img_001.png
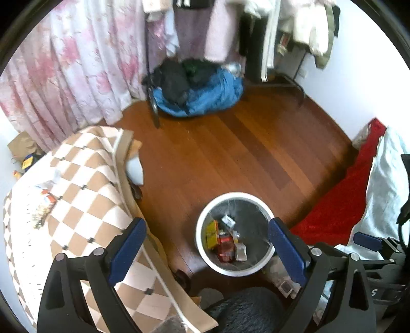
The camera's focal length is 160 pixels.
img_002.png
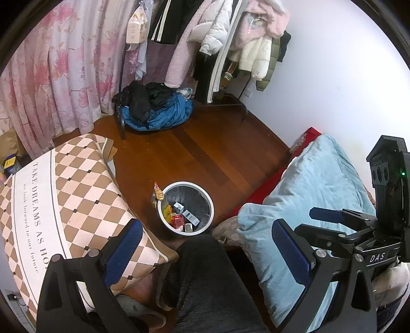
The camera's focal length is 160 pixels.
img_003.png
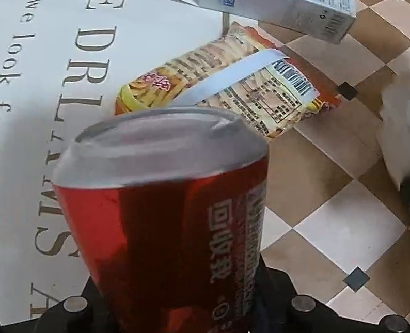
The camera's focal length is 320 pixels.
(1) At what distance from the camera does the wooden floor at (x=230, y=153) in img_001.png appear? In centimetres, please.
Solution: 88.6 cm.
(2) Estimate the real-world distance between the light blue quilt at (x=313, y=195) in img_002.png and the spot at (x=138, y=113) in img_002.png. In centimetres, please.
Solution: 111.9 cm.
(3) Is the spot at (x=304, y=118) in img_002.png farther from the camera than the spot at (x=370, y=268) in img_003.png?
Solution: Yes.
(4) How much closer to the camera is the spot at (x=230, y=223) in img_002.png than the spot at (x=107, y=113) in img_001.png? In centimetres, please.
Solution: 25.7 cm.
